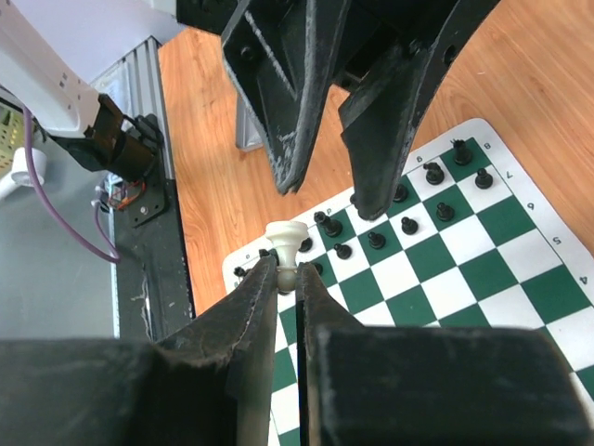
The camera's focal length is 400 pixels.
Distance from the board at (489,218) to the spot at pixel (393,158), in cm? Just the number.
23.1
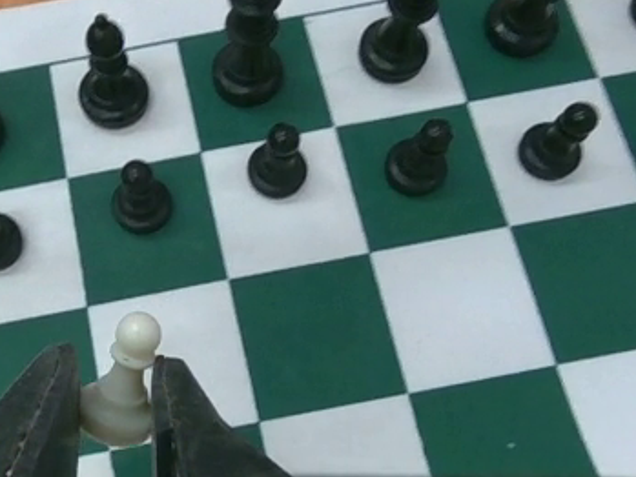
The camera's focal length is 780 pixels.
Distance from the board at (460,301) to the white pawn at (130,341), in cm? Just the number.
9.9
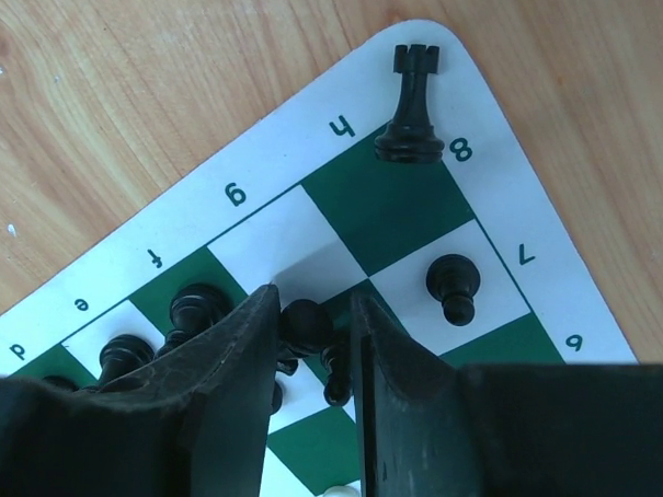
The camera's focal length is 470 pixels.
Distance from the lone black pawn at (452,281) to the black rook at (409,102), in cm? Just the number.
5.2
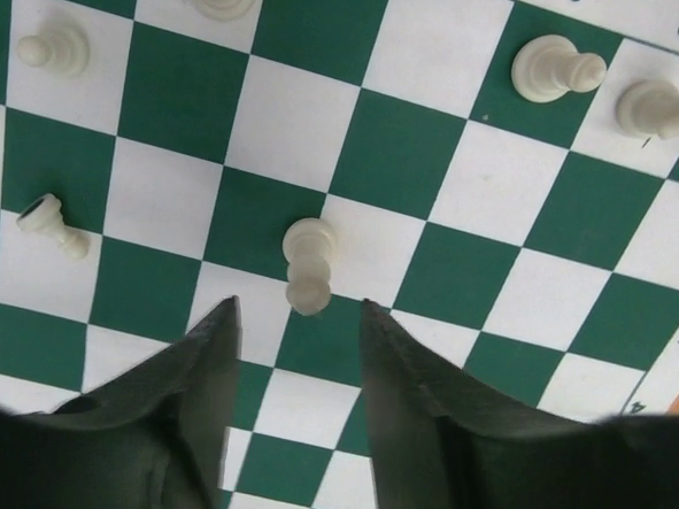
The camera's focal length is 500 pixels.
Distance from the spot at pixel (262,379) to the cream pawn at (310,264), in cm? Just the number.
7.2
